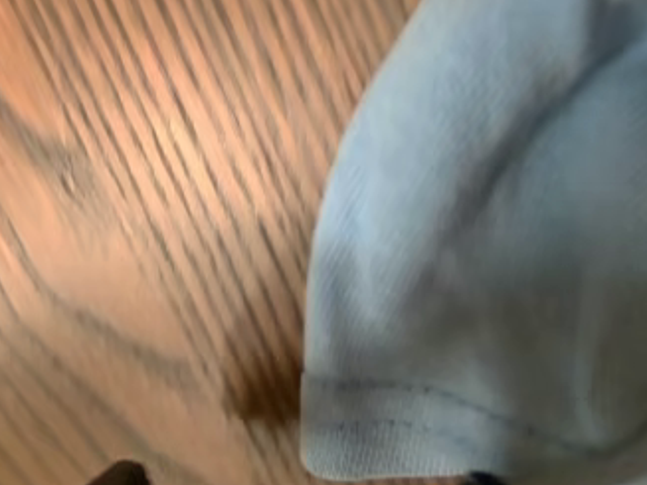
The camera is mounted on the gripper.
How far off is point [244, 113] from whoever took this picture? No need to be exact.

The distance from the camera to point [244, 113] is 87 mm.

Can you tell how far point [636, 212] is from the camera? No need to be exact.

The estimated depth of point [636, 212] from the camera is 75 mm.

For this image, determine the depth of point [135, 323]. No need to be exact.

Point [135, 323] lies at roughly 106 mm from the camera.

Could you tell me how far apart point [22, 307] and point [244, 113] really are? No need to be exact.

The distance from point [22, 307] to point [244, 113] is 59 mm.

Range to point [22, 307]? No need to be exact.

In camera coordinates, point [22, 307] has a depth of 114 mm.

